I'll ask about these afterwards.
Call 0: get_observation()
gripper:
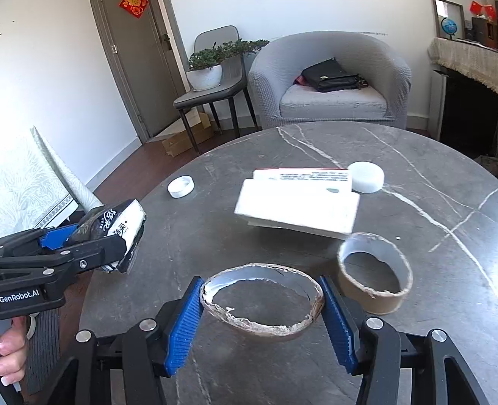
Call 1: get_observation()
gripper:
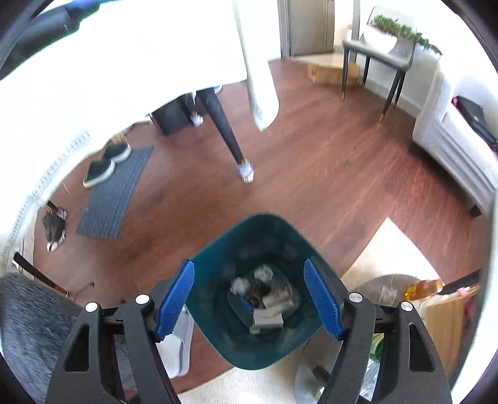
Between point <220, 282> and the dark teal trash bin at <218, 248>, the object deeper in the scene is point <220, 282>.
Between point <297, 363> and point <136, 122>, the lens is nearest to point <297, 363>.
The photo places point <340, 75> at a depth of 106.3 centimetres.
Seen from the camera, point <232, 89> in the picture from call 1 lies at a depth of 120.4 centimetres.
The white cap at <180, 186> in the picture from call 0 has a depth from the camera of 27.0 centimetres.
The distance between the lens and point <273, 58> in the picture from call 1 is 156.8 centimetres.
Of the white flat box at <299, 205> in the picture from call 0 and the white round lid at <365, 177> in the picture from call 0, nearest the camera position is the white flat box.
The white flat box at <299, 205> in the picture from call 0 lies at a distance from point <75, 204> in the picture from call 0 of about 65.8 centimetres.
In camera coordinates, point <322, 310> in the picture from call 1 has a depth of 7.9 centimetres.
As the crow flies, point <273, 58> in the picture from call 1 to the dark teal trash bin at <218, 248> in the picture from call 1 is 211.9 centimetres.
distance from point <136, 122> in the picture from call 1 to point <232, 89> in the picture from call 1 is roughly 76.4 centimetres
